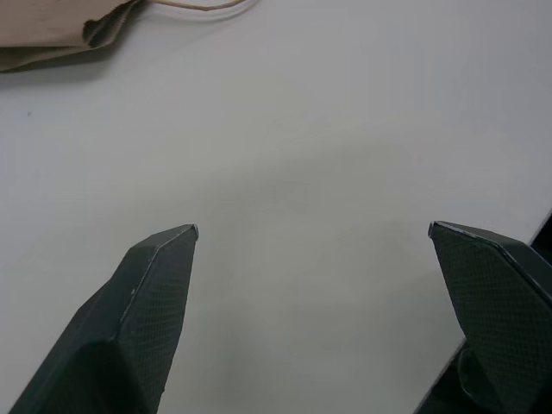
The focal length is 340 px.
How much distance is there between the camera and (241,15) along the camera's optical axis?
21.2cm

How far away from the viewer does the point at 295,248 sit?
125mm

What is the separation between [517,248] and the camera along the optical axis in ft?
0.23

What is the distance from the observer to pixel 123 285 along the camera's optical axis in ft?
0.21

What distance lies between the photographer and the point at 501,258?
69mm

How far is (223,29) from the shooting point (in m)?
0.21

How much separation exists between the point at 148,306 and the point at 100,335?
0.036ft

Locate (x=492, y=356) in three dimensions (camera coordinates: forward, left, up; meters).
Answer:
(0.072, -0.047, -0.032)

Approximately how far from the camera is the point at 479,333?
7.7cm

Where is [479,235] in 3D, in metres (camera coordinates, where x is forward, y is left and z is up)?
(0.079, -0.048, -0.006)

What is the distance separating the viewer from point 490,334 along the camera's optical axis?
7.3 centimetres

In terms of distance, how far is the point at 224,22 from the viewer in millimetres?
212

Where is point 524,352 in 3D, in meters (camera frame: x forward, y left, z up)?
(0.063, -0.047, -0.027)
